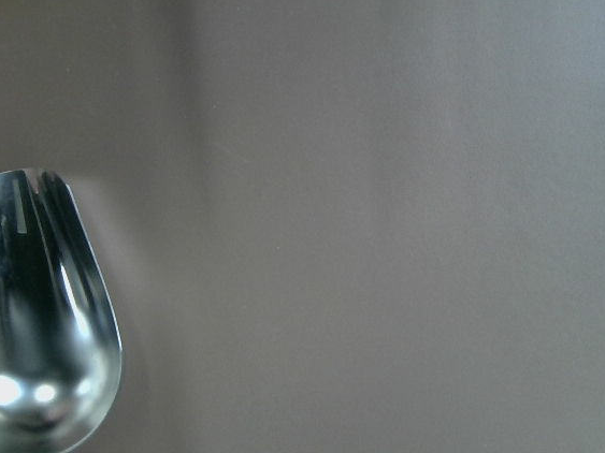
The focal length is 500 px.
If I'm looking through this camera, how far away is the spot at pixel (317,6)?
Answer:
~26.8 cm
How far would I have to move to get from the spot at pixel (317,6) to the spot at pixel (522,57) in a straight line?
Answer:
~11.7 cm
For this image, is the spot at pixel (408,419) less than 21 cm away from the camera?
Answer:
No
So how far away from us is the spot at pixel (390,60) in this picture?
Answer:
~27.4 cm
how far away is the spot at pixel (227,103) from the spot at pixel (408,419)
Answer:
~21.3 cm
